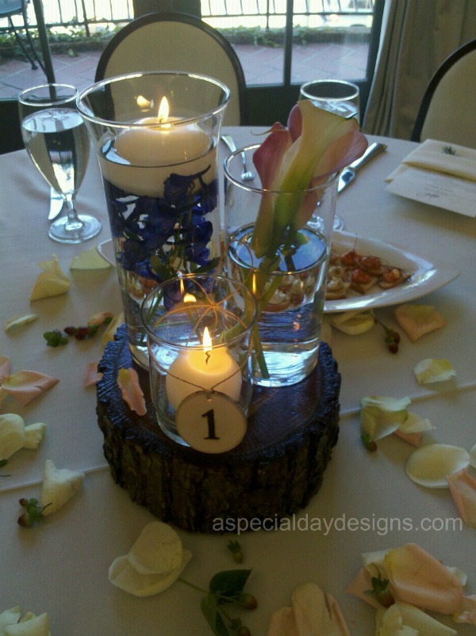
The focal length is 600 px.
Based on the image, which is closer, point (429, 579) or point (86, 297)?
point (429, 579)

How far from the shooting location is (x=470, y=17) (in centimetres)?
234

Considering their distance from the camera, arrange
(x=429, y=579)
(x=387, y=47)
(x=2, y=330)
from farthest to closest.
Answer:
(x=387, y=47) → (x=2, y=330) → (x=429, y=579)

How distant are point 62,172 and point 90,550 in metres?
0.67

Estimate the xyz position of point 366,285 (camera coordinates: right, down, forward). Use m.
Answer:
(0.20, -0.05, 0.92)

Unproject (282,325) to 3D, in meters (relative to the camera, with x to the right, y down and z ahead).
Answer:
(0.05, 0.01, 0.68)

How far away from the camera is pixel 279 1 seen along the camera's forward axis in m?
2.90

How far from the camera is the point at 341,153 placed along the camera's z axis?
0.54 m

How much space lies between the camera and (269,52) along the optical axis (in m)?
3.07

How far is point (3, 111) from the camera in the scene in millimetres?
2607

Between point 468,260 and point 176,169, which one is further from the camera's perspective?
point 468,260

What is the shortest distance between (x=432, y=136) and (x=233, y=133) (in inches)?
22.5

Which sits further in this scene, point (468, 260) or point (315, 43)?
point (315, 43)

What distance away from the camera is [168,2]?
7.35 feet

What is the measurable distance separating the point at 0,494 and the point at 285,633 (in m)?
0.34

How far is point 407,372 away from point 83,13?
9.34ft

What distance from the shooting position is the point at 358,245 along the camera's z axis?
98 centimetres

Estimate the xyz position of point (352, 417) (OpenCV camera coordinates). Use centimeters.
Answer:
(15, 13, 75)

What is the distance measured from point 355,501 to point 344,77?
282cm

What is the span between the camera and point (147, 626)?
1.80 feet

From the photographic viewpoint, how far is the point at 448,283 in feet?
3.01

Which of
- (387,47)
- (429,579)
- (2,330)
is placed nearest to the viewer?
(429,579)

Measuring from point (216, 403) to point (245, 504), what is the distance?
0.14 meters
